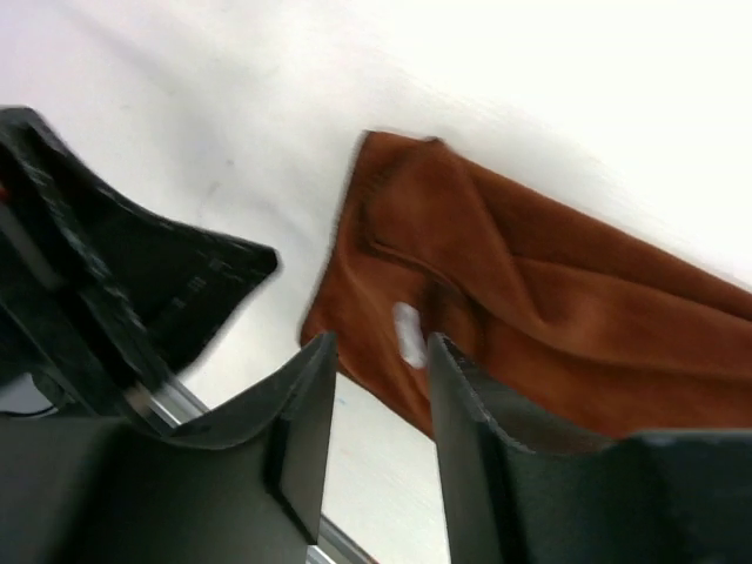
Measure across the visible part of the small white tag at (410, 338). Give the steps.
True span ≈ 3.0 cm
Edges: (403, 303), (417, 368)
Apparent span = √((417 − 403)² + (368 − 303)²) = 66 px
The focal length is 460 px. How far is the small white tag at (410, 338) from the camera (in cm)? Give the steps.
Depth = focal length × true span ÷ apparent span = 460 × 3.0 ÷ 66 = 20.9 cm
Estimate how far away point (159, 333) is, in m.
0.167
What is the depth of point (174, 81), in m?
0.288
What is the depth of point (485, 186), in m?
0.221
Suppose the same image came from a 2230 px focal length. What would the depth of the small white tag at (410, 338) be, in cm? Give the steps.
Depth = focal length × true span ÷ apparent span = 2230 × 3.0 ÷ 66 = 101.4 cm
